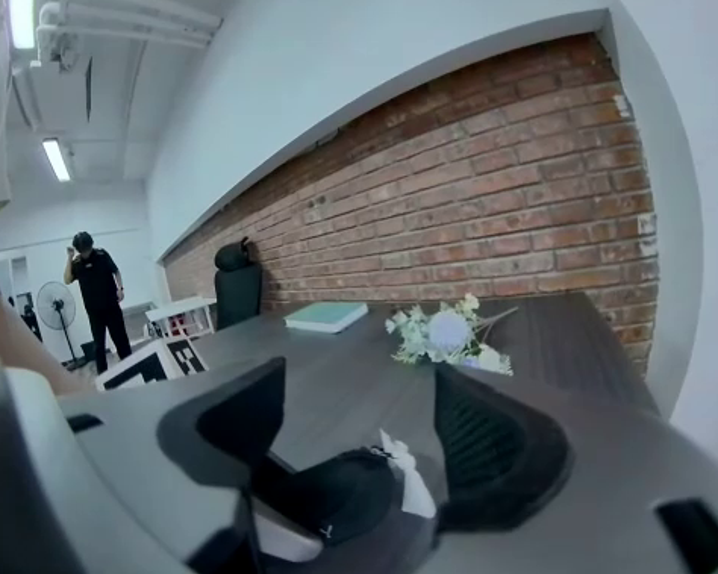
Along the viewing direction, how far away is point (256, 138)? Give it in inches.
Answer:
33.1
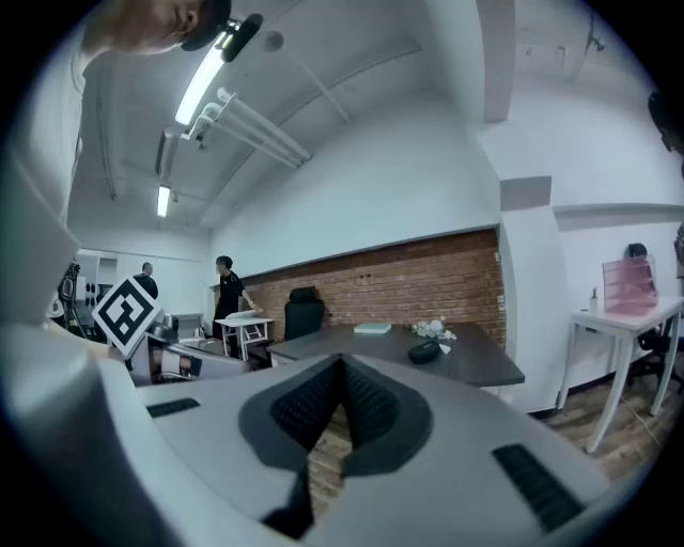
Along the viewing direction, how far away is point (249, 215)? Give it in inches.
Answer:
99.3
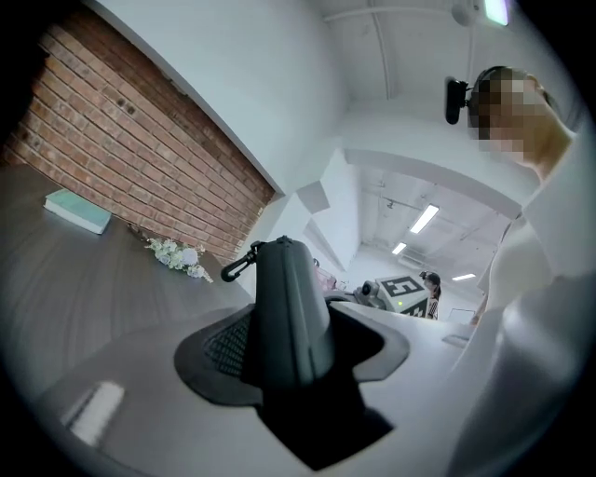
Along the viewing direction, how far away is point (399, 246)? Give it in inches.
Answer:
166.2
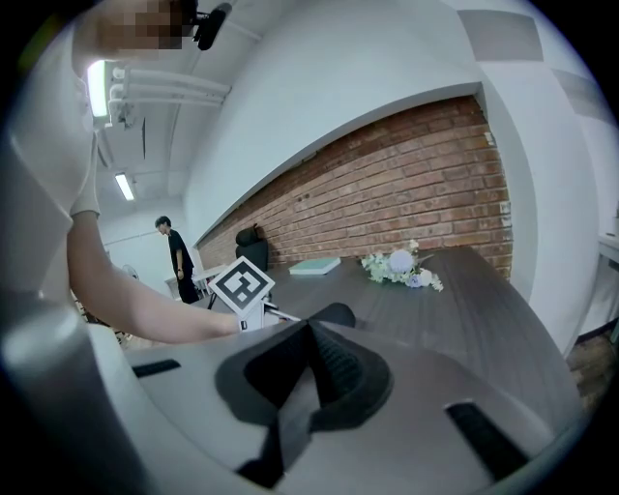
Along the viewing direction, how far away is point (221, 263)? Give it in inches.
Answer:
94.5
